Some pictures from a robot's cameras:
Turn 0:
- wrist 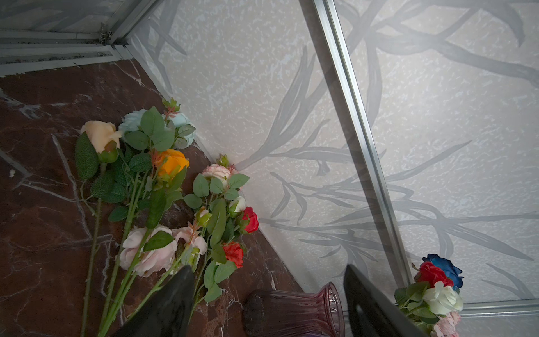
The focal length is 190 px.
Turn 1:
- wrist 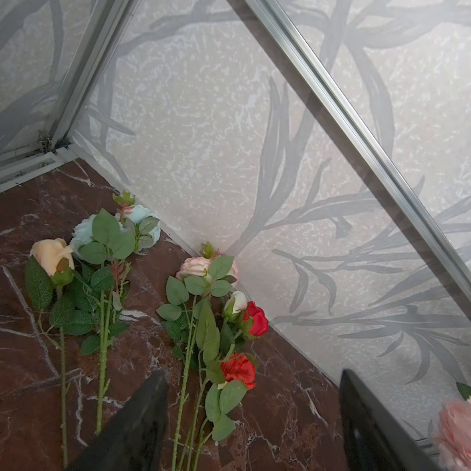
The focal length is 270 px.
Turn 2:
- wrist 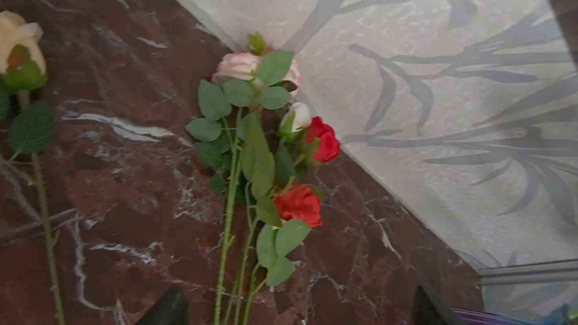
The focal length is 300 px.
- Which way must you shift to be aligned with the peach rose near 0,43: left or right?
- left
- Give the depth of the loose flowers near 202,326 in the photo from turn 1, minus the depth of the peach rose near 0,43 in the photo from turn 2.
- 8.5 inches
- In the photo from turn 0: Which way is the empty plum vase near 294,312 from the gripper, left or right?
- right
